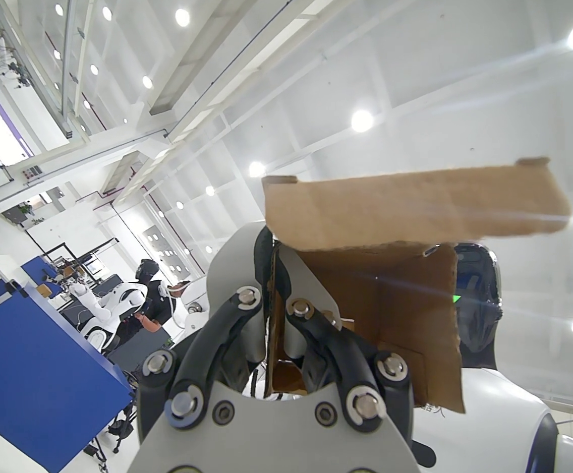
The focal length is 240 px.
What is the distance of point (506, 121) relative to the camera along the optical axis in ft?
11.00

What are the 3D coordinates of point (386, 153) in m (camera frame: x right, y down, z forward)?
(1.776, -1.480, 4.403)

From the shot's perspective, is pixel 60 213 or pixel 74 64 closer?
pixel 74 64

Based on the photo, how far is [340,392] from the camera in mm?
63

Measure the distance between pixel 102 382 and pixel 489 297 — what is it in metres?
1.28

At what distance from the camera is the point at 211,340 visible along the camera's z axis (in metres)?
0.07

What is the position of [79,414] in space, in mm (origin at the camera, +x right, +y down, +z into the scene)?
(-789, 677, 795)

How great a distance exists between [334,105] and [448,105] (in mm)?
1831

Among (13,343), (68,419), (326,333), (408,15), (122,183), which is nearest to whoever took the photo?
(326,333)

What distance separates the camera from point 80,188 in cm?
649.4

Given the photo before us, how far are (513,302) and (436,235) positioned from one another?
6.12m

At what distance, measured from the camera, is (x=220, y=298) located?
0.09 metres

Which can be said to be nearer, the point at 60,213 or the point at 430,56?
the point at 430,56

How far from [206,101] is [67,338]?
18.539 ft

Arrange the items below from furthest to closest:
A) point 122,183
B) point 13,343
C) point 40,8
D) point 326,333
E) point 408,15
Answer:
point 122,183, point 40,8, point 408,15, point 13,343, point 326,333

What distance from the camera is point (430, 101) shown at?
3.75m

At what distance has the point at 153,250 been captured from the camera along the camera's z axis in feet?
24.36

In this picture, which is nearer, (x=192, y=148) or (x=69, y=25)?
(x=69, y=25)

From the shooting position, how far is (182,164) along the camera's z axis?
23.314 ft

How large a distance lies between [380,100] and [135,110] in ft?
18.98

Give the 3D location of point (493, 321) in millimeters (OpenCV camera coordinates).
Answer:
(390, 159, 446)

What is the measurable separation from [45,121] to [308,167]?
252.86 inches

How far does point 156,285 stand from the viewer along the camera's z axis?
2262 millimetres
